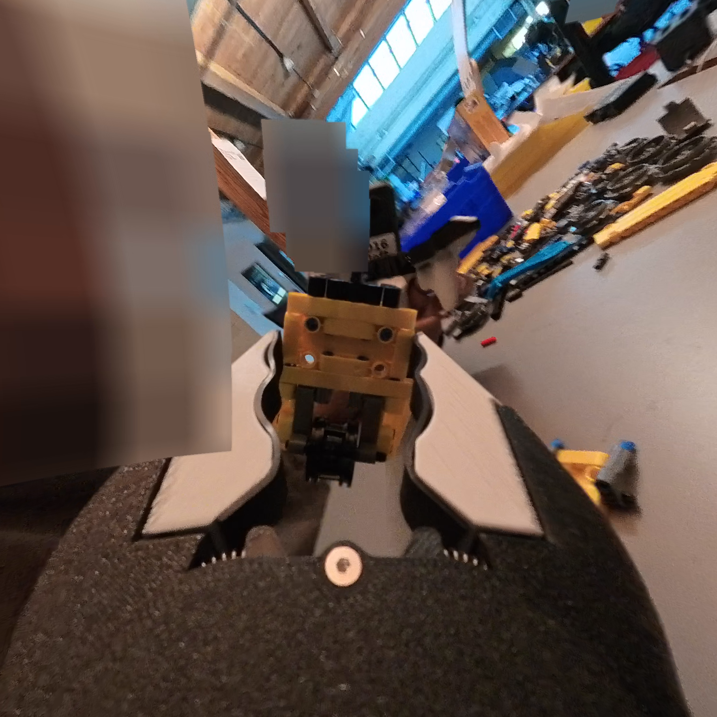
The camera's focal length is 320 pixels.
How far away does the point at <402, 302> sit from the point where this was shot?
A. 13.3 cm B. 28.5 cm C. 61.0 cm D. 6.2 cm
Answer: B
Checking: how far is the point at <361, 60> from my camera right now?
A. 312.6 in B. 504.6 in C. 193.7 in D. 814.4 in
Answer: C
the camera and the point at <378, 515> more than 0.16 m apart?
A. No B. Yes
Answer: B
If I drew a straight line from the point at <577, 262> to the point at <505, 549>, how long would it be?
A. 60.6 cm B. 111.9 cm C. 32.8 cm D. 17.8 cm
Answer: C
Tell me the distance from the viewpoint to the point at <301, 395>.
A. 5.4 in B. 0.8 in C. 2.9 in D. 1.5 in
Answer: A
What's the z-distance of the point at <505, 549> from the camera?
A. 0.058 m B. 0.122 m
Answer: A
